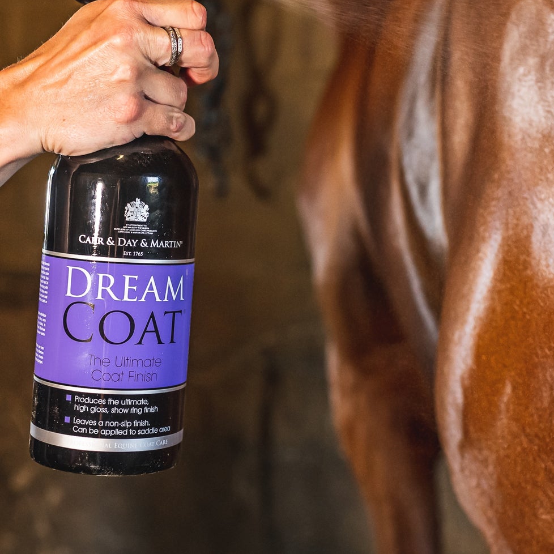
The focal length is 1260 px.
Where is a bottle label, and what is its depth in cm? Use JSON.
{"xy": [112, 351], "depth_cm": 68.7}
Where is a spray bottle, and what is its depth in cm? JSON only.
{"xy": [115, 279], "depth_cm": 68.5}
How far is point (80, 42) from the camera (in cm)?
67.5
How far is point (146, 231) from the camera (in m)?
0.691
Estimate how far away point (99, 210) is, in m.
0.689
